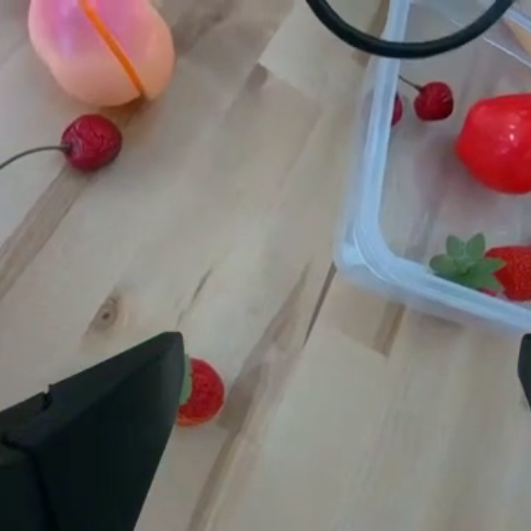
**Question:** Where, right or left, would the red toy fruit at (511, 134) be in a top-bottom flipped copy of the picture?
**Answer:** right

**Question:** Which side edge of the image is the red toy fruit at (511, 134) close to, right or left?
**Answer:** right

